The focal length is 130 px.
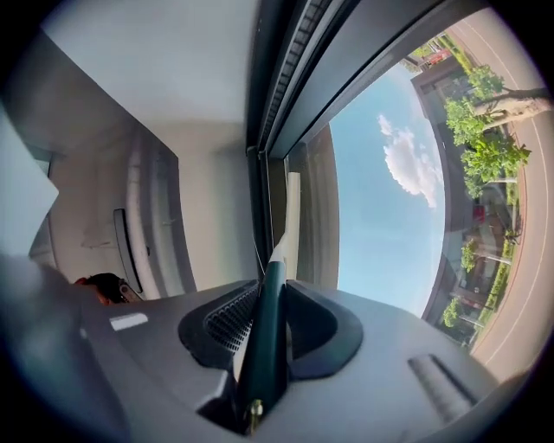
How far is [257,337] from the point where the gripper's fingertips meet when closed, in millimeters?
47

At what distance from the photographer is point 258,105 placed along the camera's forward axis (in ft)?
0.64

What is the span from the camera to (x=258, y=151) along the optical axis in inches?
13.01

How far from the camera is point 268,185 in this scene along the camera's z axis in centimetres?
33.7

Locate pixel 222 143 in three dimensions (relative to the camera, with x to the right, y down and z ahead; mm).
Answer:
(-154, -232, 356)

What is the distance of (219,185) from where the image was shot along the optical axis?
1.418ft

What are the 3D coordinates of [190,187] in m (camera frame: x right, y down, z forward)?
(-0.292, -0.111, 0.410)

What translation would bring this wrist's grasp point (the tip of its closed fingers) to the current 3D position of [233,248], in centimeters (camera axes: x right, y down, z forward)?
(-13.7, 5.4, 34.8)

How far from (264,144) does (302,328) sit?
0.34 m

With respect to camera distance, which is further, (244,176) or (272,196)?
(244,176)

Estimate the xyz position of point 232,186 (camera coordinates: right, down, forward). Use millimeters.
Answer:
(-143, -114, 442)

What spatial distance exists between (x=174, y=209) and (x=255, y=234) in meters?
0.52

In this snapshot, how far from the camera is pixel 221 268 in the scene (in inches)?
17.69

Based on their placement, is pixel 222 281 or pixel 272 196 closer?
pixel 272 196

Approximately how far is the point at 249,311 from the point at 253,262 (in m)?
0.40

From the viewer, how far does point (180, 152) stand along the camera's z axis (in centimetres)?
36.1

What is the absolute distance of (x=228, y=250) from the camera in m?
0.45

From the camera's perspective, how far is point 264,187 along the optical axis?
34.1 centimetres

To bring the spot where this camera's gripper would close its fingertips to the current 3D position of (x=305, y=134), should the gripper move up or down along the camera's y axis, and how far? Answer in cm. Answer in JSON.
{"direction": "up", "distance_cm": 22.9}

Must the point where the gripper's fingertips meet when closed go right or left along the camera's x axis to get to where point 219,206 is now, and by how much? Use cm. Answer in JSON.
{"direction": "left", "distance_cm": 18.0}

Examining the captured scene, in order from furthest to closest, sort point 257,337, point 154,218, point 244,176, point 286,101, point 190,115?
1. point 154,218
2. point 244,176
3. point 190,115
4. point 286,101
5. point 257,337

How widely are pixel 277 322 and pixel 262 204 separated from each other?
297 mm

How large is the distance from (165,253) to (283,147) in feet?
2.51

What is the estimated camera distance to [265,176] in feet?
1.11

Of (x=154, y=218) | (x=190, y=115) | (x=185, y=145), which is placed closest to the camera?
(x=190, y=115)

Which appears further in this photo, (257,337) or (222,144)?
(222,144)

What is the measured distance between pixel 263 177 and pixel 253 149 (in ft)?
0.31
